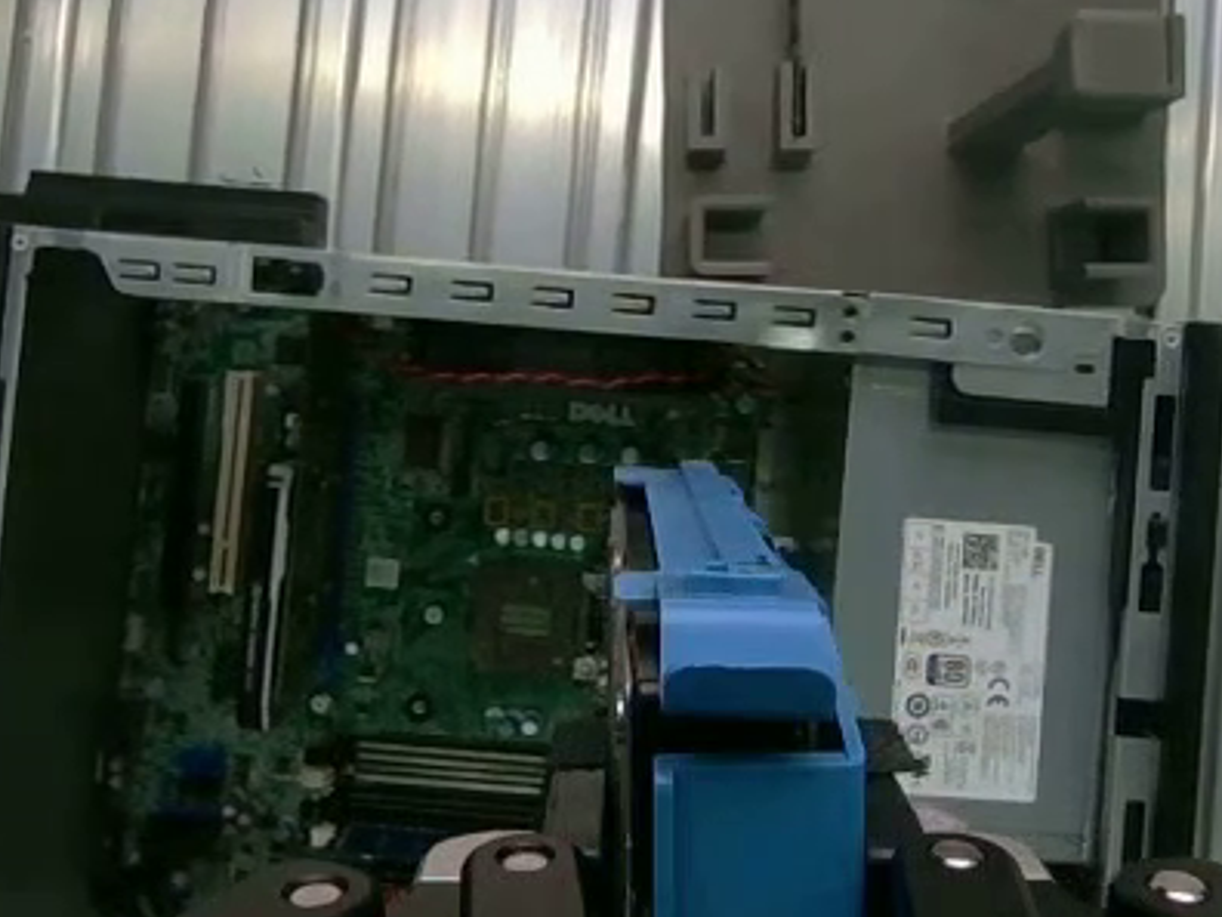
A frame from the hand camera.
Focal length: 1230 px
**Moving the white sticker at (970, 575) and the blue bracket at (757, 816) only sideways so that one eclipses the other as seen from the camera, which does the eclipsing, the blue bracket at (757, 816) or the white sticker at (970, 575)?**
the blue bracket

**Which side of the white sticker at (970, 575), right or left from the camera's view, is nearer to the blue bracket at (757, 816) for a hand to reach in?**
left

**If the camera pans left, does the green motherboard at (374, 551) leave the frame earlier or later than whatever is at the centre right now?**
later

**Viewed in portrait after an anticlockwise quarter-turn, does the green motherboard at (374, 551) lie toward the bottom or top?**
bottom

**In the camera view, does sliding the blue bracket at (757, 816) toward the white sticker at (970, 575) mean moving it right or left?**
right

